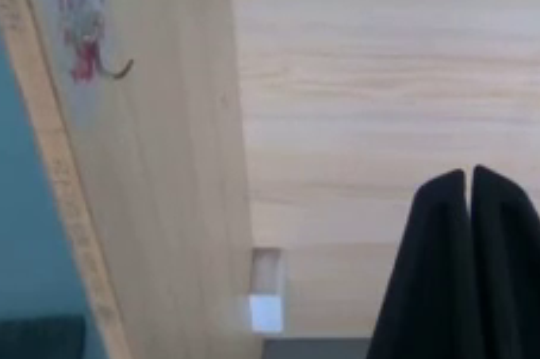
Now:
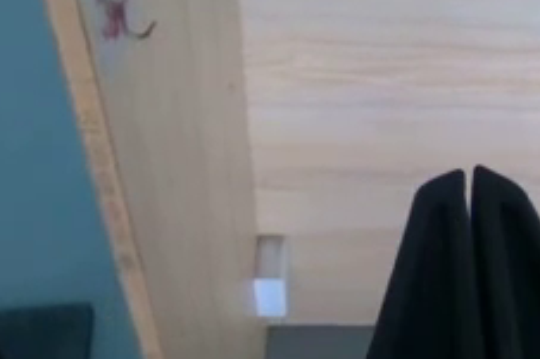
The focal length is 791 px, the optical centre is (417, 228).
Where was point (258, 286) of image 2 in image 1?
[253, 301]
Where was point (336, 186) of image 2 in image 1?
[334, 200]
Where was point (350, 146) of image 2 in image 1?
[349, 159]
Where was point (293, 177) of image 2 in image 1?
[290, 190]
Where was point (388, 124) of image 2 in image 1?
[388, 137]
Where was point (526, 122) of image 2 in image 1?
[531, 135]
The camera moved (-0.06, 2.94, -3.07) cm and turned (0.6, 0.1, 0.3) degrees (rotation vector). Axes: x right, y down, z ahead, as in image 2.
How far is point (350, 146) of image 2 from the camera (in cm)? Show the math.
Same point in image 1: (349, 159)
Lens distortion: small
With the camera's turn undone = (349, 159) rotated by (-0.6, -0.1, -0.3) degrees = (347, 168)
Parallax in y = 168 - 146 = 22 px
Pixels from centre = 168 - 228 = -60 px
Depth = (focal length * move down - pixels from centre * move ahead) / parallax = (791 * 2.94 - (-60) * (-3.07)) / 22 = (2325.54 - 184.2) / 22 = 2141.34 / 22 = 97.3 cm
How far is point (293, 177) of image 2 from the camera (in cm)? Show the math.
Same point in image 1: (290, 190)
Lens distortion: small
With the camera's turn undone = (290, 190) rotated by (-0.6, -0.1, -0.3) degrees = (288, 199)
Parallax in y = 199 - 177 = 22 px
Pixels from centre = 199 - 228 = -29 px
Depth = (focal length * move down - pixels from centre * move ahead) / parallax = (791 * 2.94 - (-29) * (-3.07)) / 22 = (2325.54 - 89.03) / 22 = 2236.51 / 22 = 101.7 cm
